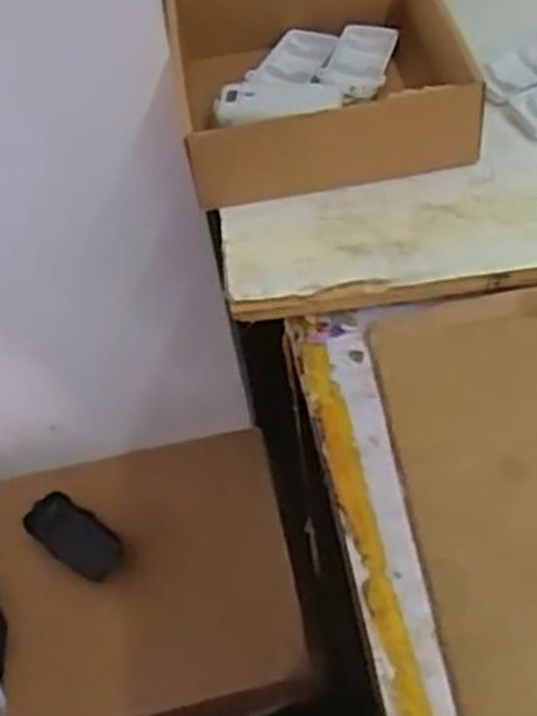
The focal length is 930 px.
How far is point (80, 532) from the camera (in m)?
0.94
